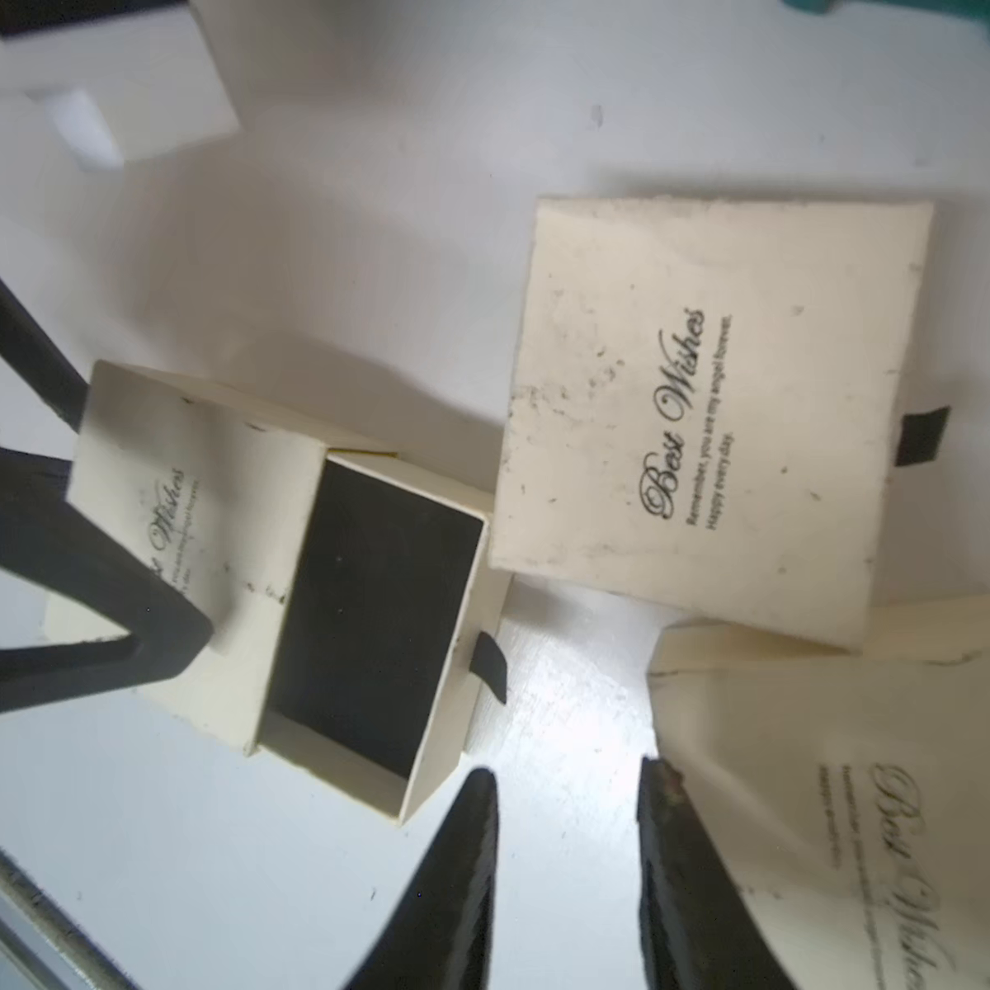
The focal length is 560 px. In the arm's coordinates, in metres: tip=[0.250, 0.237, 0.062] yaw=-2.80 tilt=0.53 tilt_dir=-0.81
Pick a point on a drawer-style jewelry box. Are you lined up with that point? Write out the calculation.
Drawer-style jewelry box: pixel (164, 481)
Where the gripper would land: (602, 692)
Offset right in the image ~ -0.109 m
Offset up in the image ~ 0.054 m
Image right, in the arm's axes = (cos(yaw), sin(yaw)) = (cos(-2.80), sin(-2.80)) = (-0.942, -0.335)
Image up, in the arm's axes = (-sin(yaw), cos(yaw)) = (0.335, -0.942)
Move = offset right * image right + offset up * image up = -0.109 * (-0.942, -0.335) + 0.054 * (0.335, -0.942) = (0.121, -0.014) m
Target = tip + move = (0.250, 0.237) + (0.121, -0.014) = (0.371, 0.223) m
Length of the move = sqrt(0.121**2 + (-0.014)**2) = 0.122 m
Lined up (within 0.02 m)? 0.122 >= 0.02, so no
